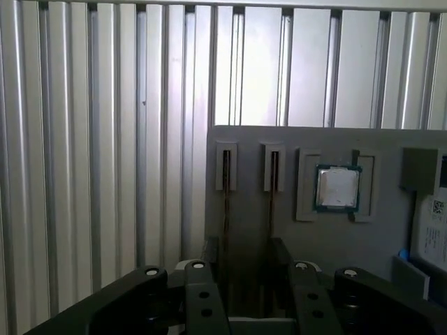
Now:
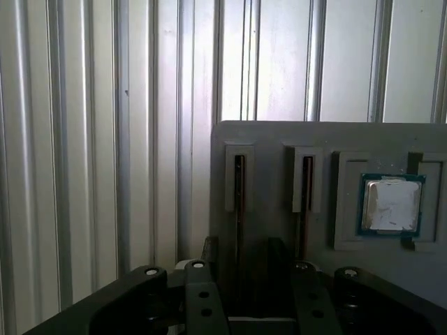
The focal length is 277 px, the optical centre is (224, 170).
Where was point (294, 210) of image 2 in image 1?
[265, 189]
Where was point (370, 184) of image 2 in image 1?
[322, 172]
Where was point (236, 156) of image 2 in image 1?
[224, 151]
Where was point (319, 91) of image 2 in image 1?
[287, 104]
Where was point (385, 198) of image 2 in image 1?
[332, 182]
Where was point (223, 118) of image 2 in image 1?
[215, 124]
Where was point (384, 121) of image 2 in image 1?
[335, 126]
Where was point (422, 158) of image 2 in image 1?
[360, 154]
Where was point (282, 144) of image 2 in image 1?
[259, 143]
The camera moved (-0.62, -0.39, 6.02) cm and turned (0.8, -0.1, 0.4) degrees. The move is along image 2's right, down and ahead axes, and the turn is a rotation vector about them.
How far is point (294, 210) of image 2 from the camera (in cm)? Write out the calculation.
In image 1: (265, 189)
Lens distortion: small
Corrected for the turn = (265, 189) rotated by (-0.8, 0.1, -0.4) degrees = (266, 193)
Disparity in x = 266 - 294 = -28 px
Pixels from centre = 266 - 224 = 42 px
Depth = (focal length * move right - pixels from centre * move ahead) / disparity = (277 * (-0.62) - 42 * 6.02) / (-28) = (-171.74 - 252.84) / (-28) = -424.58 / (-28) = 15.2 cm
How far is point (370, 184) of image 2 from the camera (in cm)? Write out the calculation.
In image 1: (322, 172)
Lens distortion: small
Corrected for the turn = (322, 172) rotated by (-0.8, 0.1, -0.4) degrees = (323, 175)
Disparity in x = 323 - 370 = -47 px
Pixels from centre = 323 - 224 = 99 px
Depth = (focal length * move right - pixels from centre * move ahead) / disparity = (277 * (-0.62) - 99 * 6.02) / (-47) = (-171.74 - 595.98) / (-47) = -767.72 / (-47) = 16.3 cm
